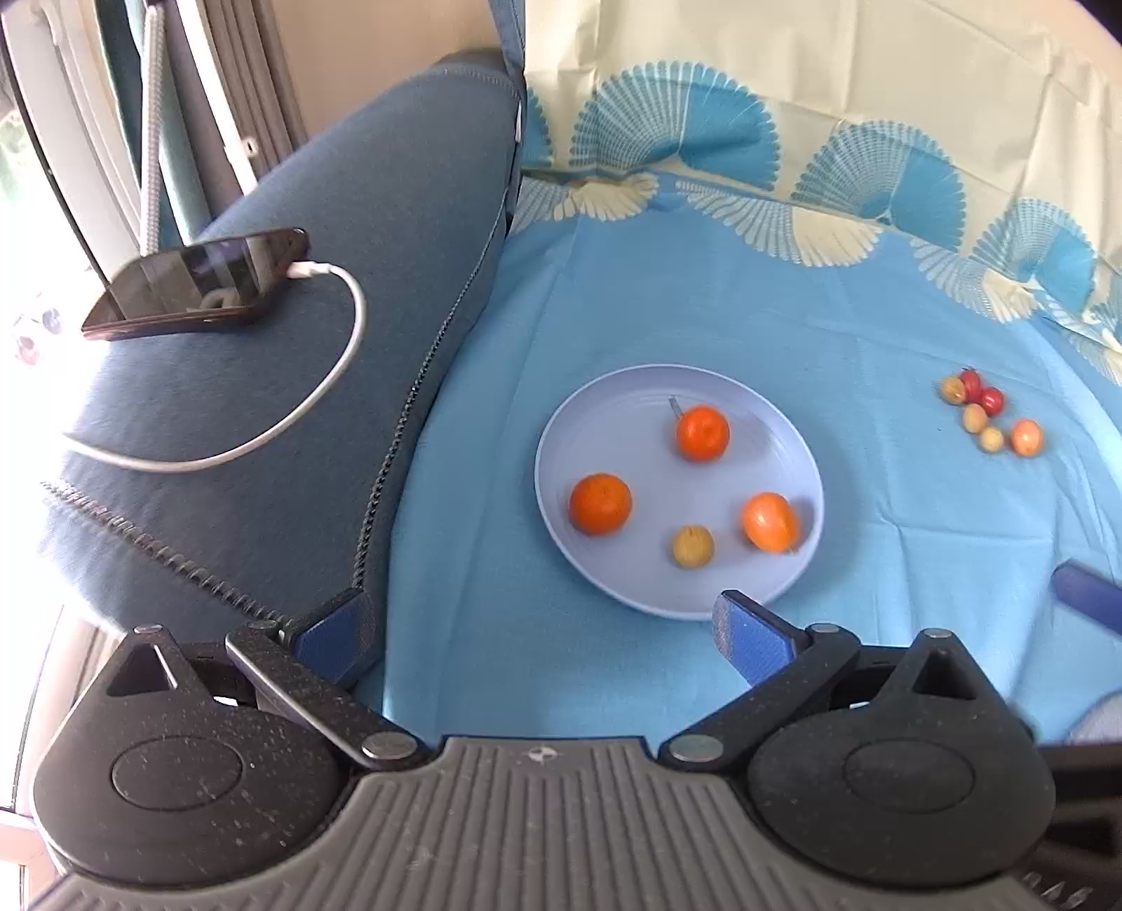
If I poke the right side of the phone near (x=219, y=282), as seen in the image, does it move closer to the small orange near (x=597, y=501)? Answer in JSON. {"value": "no"}
If this photo were mirrored by mistake, on which side of the small orange near (x=597, y=501) would the phone appear, right or left? Answer in JSON. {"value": "right"}
